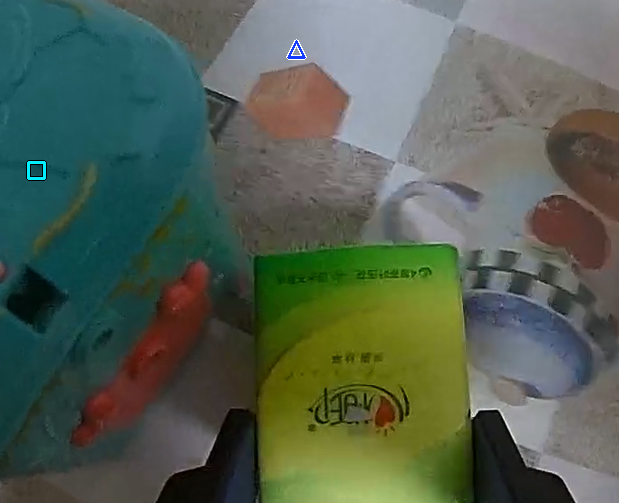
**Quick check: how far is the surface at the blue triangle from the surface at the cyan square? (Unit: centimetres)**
Approximately 12.6 centimeters.

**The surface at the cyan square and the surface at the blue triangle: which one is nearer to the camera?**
The surface at the cyan square.

